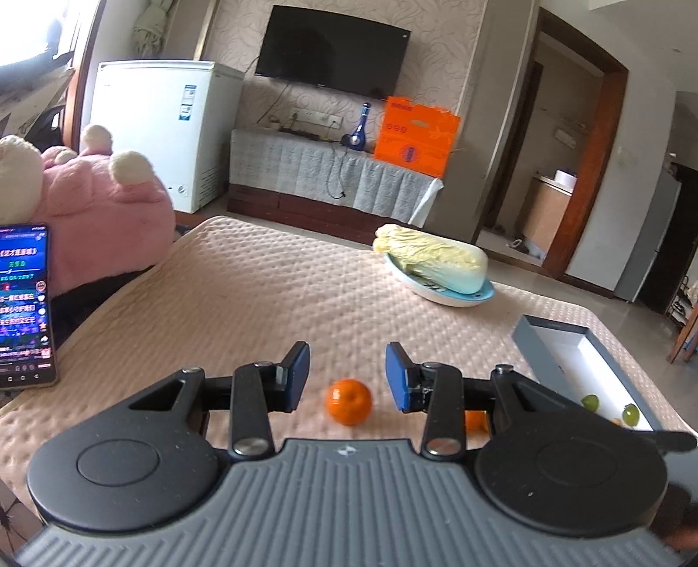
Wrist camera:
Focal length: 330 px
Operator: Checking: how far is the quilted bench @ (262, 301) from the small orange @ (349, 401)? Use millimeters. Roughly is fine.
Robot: ~189 mm
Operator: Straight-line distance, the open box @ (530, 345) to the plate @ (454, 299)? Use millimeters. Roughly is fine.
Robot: ~140 mm
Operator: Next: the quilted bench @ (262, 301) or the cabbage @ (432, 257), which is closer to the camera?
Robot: the quilted bench
